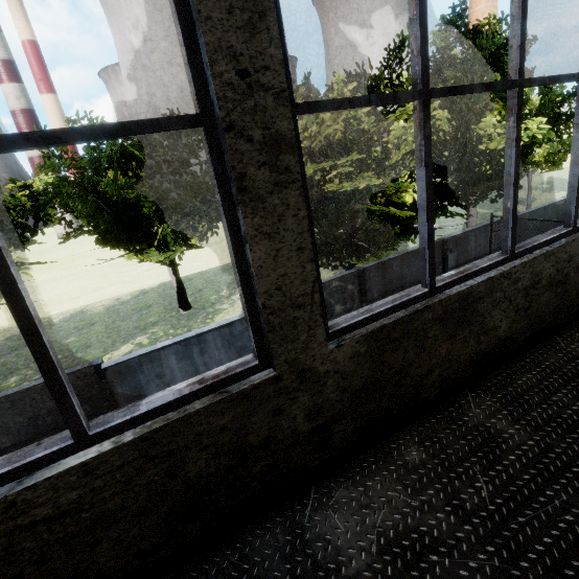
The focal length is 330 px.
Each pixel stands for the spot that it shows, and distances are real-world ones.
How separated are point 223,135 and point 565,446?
2.76m

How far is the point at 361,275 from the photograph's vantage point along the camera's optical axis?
26.4 ft

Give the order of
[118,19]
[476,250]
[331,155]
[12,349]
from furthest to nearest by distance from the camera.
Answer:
1. [118,19]
2. [12,349]
3. [476,250]
4. [331,155]

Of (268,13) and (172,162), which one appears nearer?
(268,13)

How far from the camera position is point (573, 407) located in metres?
2.44

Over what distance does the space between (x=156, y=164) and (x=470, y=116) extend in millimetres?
12873

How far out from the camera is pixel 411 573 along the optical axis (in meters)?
1.71

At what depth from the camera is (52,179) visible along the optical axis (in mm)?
10549

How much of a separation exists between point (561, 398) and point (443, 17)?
18297 millimetres

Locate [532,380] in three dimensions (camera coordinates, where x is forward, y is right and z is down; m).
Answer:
(2.75, 1.98, 0.74)

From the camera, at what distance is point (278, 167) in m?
1.58

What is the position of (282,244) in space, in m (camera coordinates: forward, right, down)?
(1.69, -0.04, -0.23)

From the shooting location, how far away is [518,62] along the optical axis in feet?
7.30

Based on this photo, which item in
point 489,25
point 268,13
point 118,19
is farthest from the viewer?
point 118,19

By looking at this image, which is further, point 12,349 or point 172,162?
point 12,349

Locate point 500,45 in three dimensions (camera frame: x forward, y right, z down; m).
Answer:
(12.96, 8.38, -9.73)

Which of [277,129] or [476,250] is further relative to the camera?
[476,250]

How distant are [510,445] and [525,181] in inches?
1729

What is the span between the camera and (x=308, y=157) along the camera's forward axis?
7655mm

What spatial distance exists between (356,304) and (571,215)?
5.43 meters

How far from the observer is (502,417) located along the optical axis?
2468mm

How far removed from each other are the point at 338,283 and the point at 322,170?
2.76 m

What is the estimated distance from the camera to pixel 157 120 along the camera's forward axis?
1366 millimetres
